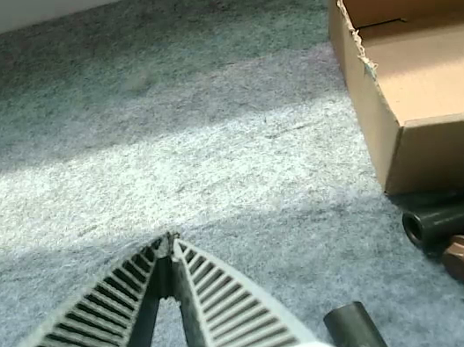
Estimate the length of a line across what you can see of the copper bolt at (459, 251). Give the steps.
Physical size ≈ 1.9 cm
Edges: (459, 235), (459, 279)
Size in the image = 279 − 235 = 44 px
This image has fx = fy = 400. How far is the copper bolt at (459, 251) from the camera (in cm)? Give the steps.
Depth = focal length × physical size / size in the image = 400 × 1.9 / 44 = 17.3 cm
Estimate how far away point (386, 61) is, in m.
0.264
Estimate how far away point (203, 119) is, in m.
0.277
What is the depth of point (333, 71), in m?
0.275
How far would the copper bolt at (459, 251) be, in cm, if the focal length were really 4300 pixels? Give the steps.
Depth = focal length × physical size / size in the image = 4300 × 1.9 / 44 = 185.7 cm
